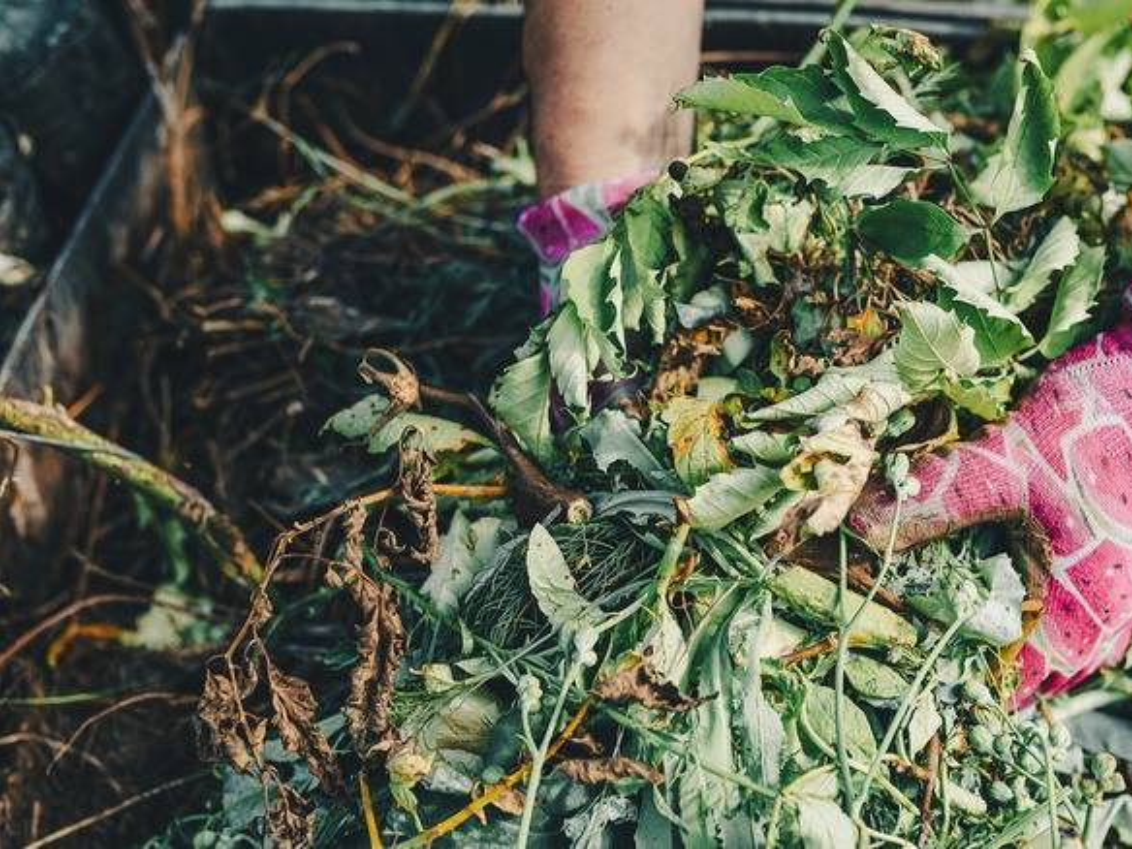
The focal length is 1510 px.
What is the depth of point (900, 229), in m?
0.700
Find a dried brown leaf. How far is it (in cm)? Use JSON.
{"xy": [371, 638], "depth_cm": 63.1}
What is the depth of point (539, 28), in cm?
80.5
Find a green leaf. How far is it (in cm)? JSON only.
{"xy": [770, 95], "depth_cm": 65.7}
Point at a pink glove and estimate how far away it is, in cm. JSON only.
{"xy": [1080, 487], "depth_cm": 68.0}
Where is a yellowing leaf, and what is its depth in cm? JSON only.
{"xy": [696, 439], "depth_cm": 64.9}
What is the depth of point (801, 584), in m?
0.659
